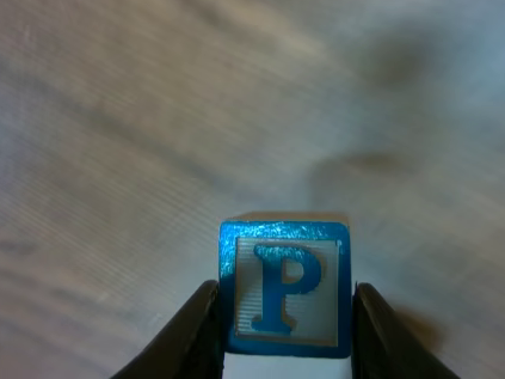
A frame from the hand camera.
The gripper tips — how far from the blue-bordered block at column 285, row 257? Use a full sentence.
Measured at the fingertips, my distance to the blue-bordered block at column 285, row 257 is 1.4 centimetres.
